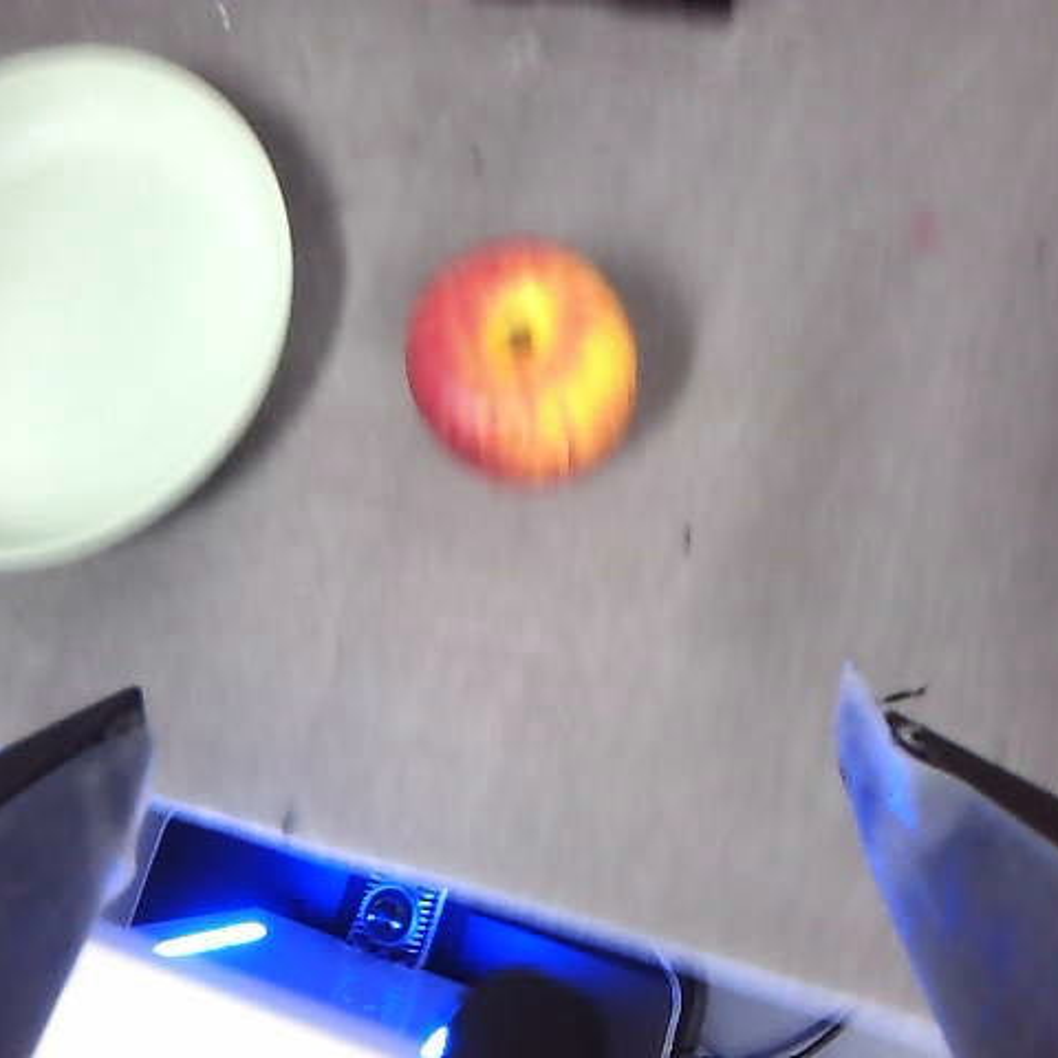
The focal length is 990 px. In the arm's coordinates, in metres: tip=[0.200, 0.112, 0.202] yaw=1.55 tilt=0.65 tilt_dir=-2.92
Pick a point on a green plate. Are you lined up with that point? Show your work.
Green plate: pixel (49, 298)
Going straight down, the gripper lands at: (605, 762)
Gap right in the picture ≈ -0.215 m
Gap up in the picture ≈ 0.174 m
Picture right, in the arm's axes = (cos(yaw), sin(yaw)) = (cos(1.55), sin(1.55)) = (0.021, 1.000)
Picture up, in the arm's axes = (-sin(yaw), cos(yaw)) = (-1.000, 0.021)
Move = gap right * picture right + gap up * picture up = -0.215 * (0.021, 1.000) + 0.174 * (-1.000, 0.021) = (-0.179, -0.211) m
Target = tip + move = (0.200, 0.112) + (-0.179, -0.211) = (0.021, -0.099) m
Length of the move = sqrt((-0.179)^2 + (-0.211)^2) = 0.277 m
Lined up (within 0.02 m)? 0.277 >= 0.02, so no
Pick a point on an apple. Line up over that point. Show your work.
Apple: pixel (525, 360)
Going straight down, the gripper lands at: (605, 762)
Gap right in the picture ≈ -0.017 m
Gap up in the picture ≈ 0.112 m
Picture right, in the arm's axes = (cos(yaw), sin(yaw)) = (cos(1.55), sin(1.55)) = (0.021, 1.000)
Picture up, in the arm's axes = (-sin(yaw), cos(yaw)) = (-1.000, 0.021)
Move = gap right * picture right + gap up * picture up = -0.017 * (0.021, 1.000) + 0.112 * (-1.000, 0.021) = (-0.112, -0.015) m
Target = tip + move = (0.200, 0.112) + (-0.112, -0.015) = (0.088, 0.097) m
Length of the move = sqrt((-0.112)^2 + (-0.015)^2) = 0.113 m
Lined up before moving (within 0.02 m)? 0.113 >= 0.02, so no
